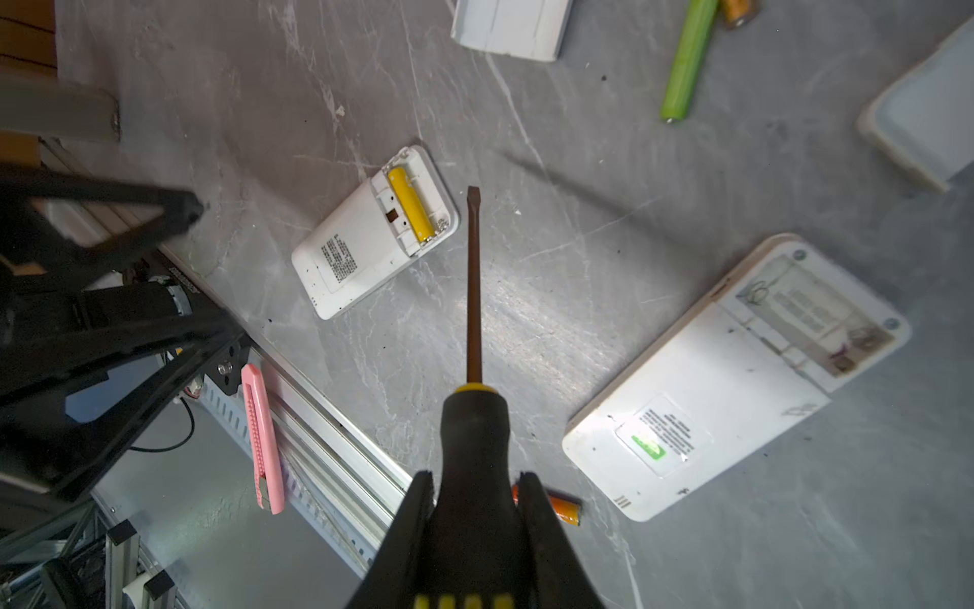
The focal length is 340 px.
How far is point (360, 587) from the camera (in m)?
0.060
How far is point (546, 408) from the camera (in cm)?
20.3
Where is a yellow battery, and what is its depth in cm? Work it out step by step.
Position in the image: (404, 189)
Endpoints: (393, 168), (428, 239)
Apparent size = √((428 − 393)² + (239 − 168)²) = 79 px
Actual size ≈ 4.4 cm
Distance from the camera = focal length × actual size / apparent size = 340 × 4.4 / 79 = 18.9 cm
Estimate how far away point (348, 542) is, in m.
0.309
